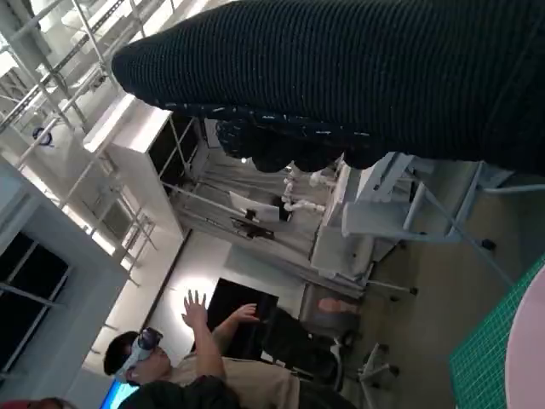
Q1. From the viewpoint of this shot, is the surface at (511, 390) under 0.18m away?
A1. no

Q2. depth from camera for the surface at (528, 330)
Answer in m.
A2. Its depth is about 0.286m.

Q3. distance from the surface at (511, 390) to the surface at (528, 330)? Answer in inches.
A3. Around 2.0in.

